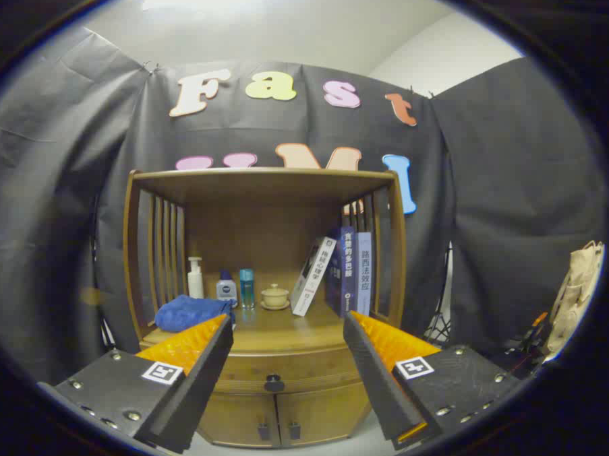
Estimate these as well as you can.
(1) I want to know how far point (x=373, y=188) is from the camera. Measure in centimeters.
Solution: 52.3
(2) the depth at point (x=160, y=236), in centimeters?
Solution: 45.8
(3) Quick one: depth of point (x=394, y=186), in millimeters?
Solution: 447
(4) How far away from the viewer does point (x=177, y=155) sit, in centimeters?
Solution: 70.6
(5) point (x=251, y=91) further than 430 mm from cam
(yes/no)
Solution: Yes.
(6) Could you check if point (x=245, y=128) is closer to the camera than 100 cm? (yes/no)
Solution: Yes.
